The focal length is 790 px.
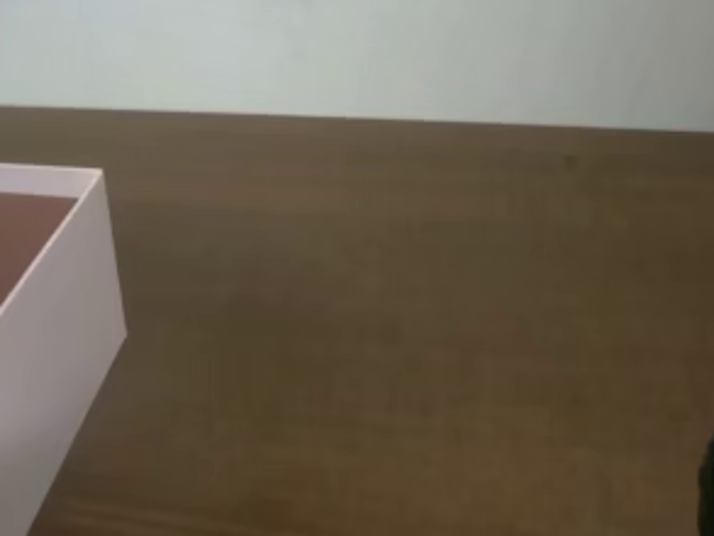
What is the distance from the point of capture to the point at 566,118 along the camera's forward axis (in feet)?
2.00

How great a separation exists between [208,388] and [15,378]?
0.355 ft

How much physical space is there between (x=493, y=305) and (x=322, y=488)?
0.15 m

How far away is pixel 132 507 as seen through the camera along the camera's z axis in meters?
0.30

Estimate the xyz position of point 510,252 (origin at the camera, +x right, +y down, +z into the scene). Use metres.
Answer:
(0.086, -0.010, 0.464)

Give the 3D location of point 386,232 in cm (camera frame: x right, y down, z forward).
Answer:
(1.6, -2.2, 47.7)

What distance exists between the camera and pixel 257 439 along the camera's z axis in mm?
334

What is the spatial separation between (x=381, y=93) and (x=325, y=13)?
0.07m

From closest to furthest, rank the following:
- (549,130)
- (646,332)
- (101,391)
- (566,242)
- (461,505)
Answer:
(461,505)
(101,391)
(646,332)
(566,242)
(549,130)

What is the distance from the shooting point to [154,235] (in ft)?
1.52

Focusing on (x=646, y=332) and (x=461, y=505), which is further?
(x=646, y=332)

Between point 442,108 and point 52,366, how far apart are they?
1.297ft

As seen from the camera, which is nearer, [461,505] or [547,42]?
[461,505]

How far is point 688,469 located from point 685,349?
7.9 cm

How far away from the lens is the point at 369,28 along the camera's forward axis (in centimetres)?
57.8

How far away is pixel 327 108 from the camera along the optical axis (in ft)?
2.01

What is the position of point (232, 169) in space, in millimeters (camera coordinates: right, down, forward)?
(-87, -69, 538)

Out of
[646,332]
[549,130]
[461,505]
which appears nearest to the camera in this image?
[461,505]

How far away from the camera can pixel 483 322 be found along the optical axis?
40.9cm

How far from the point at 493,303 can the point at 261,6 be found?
29.4cm

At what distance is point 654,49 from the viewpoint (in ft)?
1.89

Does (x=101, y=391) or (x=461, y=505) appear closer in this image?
(x=461, y=505)

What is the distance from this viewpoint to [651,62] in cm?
58.2
